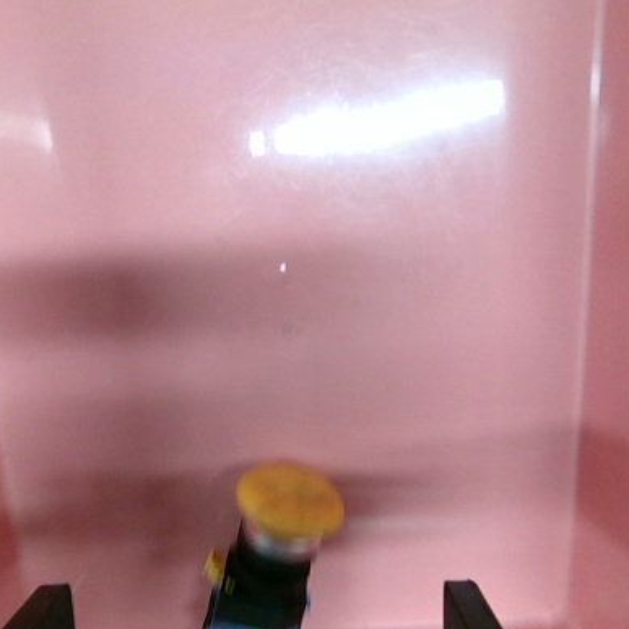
[INFO] the button at (262, 600) forward distance from tips along the tool axis: 5.4cm.
[INFO] wrist frame vert delta from the tool axis to the button at (262, 600): 2.9cm down.
